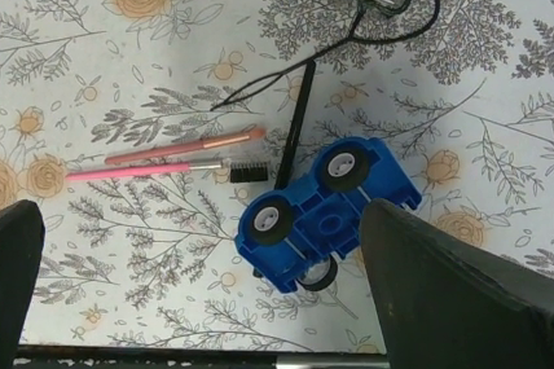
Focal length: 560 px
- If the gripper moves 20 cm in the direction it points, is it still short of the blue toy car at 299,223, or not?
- No
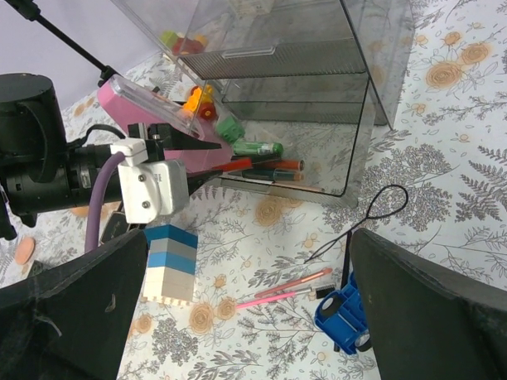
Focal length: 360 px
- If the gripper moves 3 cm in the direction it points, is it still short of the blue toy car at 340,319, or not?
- Yes
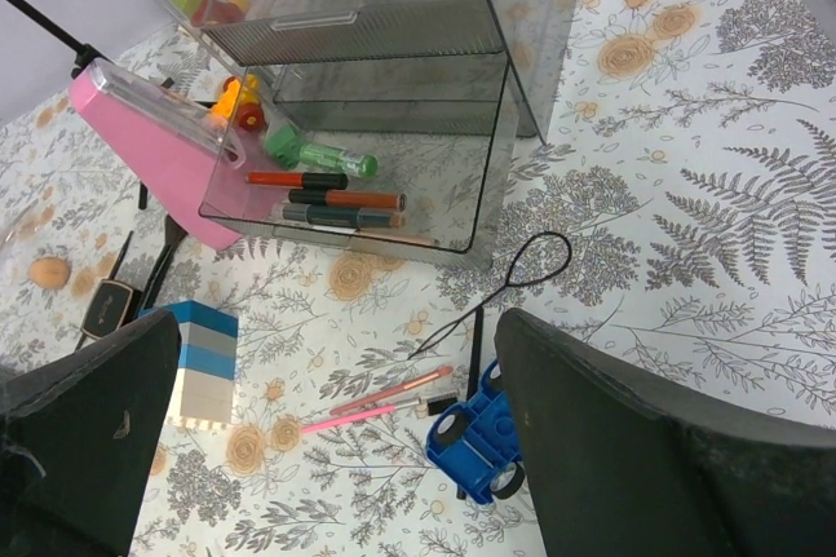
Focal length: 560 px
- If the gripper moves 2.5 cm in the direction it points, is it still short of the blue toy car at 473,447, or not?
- Yes
